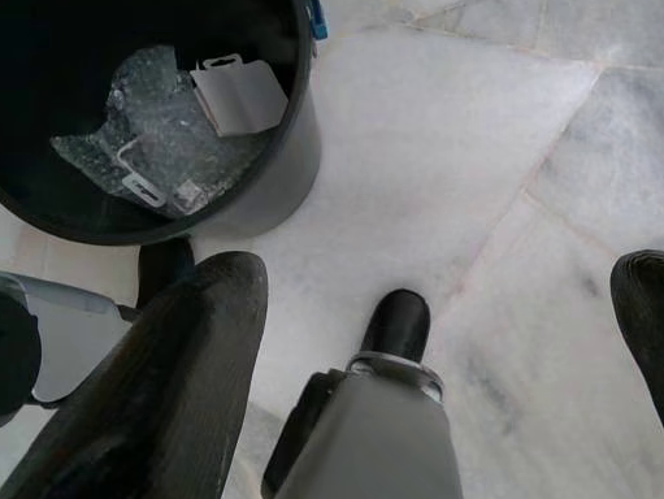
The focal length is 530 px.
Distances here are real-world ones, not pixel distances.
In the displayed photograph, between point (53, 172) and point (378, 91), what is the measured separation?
1.242ft

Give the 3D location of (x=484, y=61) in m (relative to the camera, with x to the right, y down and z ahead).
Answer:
(0.191, -0.238, 0.647)

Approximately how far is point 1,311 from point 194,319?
304 millimetres

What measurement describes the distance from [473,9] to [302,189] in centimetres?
32.2

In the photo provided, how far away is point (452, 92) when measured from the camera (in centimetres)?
65.0

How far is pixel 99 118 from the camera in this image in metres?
0.59

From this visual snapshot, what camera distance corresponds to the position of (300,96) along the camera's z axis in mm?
404

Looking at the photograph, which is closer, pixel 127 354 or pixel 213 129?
pixel 127 354

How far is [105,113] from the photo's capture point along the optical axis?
0.60 m

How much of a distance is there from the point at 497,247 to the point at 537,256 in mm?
50

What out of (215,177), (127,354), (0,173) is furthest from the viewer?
(215,177)

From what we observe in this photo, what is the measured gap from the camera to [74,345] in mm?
391

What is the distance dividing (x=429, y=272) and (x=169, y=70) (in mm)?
386

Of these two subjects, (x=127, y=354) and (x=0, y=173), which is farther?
(x=0, y=173)

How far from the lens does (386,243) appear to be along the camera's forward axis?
659mm

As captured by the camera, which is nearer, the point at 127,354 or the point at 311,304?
the point at 127,354

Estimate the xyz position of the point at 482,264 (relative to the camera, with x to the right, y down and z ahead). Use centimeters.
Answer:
(18.5, 1.8, 64.4)

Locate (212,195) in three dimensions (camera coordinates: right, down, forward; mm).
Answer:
(-129, -59, 570)

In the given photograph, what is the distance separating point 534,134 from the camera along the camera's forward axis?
0.64m

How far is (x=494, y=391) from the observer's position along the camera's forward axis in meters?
0.64

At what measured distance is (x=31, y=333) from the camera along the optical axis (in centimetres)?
34.1

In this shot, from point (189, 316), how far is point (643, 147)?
694 mm

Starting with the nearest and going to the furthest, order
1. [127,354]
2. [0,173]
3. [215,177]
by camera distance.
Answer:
[127,354]
[0,173]
[215,177]
